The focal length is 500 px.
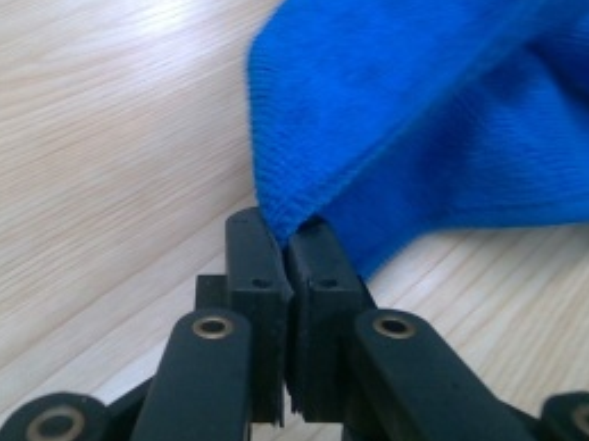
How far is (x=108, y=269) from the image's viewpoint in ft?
0.462

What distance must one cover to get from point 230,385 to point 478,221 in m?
0.123

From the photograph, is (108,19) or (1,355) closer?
(1,355)

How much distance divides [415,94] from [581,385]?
3.72 inches

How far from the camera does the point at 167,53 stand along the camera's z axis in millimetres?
194

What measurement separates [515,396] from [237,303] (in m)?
0.098

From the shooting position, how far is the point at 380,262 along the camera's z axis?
0.501 feet

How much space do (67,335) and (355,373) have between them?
0.298ft

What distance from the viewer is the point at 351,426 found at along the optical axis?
0.252ft

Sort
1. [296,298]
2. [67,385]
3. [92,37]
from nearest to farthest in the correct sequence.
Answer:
[296,298] < [67,385] < [92,37]

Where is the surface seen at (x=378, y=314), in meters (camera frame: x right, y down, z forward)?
(0.012, 0.014, 0.076)

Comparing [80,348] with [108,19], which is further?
[108,19]

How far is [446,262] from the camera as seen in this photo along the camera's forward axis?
16.0 cm

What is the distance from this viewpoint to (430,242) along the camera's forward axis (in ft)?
0.535

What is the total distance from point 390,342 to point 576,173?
0.115 metres

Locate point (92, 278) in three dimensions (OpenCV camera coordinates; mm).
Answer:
(-60, 17, 138)

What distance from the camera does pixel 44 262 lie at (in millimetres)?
138

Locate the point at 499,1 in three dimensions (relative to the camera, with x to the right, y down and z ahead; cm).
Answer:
(5.5, -6.0, 14.4)

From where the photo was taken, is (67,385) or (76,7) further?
(76,7)

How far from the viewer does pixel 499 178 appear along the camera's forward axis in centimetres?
16.1

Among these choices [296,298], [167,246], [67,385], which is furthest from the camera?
[167,246]

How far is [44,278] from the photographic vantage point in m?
0.136

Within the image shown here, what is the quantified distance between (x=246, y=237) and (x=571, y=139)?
131 millimetres
